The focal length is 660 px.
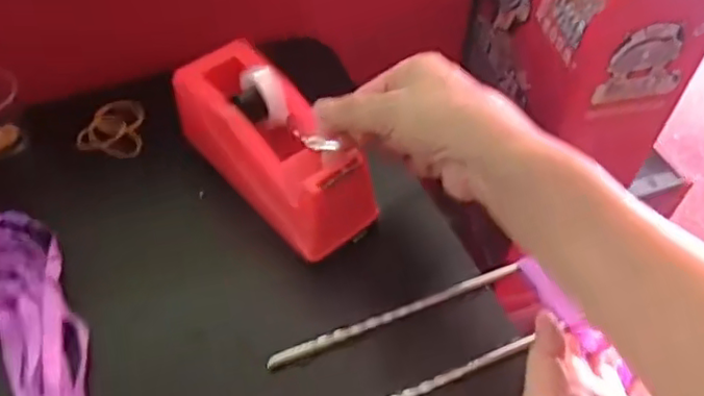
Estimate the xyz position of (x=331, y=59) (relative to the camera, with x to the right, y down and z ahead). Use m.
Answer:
(-0.017, -0.117, 0.559)

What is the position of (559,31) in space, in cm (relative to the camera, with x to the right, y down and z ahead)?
(16.2, -13.0, 51.6)

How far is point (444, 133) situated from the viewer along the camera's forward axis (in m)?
0.338

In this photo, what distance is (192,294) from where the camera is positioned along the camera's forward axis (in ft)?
1.698

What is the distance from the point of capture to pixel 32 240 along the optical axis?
17.09 inches

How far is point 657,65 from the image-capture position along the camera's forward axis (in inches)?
19.65

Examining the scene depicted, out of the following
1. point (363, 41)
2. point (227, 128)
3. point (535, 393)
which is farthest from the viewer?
point (363, 41)

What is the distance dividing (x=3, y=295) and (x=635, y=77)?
469 mm

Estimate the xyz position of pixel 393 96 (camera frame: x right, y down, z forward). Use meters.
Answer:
(0.022, -0.054, 0.354)

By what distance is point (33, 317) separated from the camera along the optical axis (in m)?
0.389

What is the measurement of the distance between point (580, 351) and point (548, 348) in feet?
0.203

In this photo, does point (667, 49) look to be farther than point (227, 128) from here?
Yes

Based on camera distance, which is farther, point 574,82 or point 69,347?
point 574,82

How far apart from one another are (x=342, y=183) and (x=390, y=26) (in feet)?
0.842

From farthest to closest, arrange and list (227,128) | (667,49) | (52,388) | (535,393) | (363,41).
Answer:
(363,41) → (667,49) → (227,128) → (52,388) → (535,393)

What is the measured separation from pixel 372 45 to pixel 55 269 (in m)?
0.335

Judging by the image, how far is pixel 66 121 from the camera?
0.526 metres

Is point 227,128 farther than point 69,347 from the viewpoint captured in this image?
Yes

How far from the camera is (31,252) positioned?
1.410 feet

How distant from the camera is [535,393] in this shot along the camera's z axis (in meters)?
0.321

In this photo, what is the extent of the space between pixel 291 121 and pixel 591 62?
0.764ft

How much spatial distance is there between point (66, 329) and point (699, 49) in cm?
48.5

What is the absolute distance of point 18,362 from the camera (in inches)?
14.93
